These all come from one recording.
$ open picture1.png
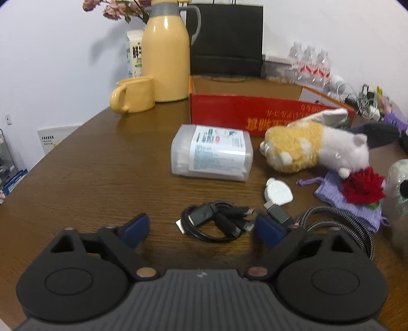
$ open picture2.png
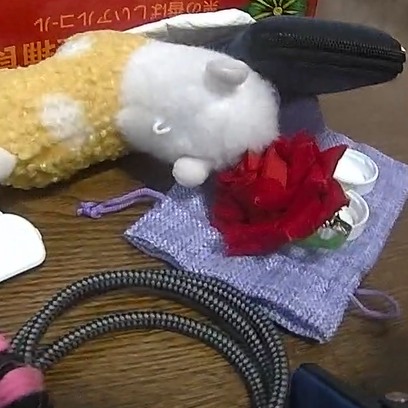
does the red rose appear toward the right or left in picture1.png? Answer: right
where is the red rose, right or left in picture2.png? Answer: right
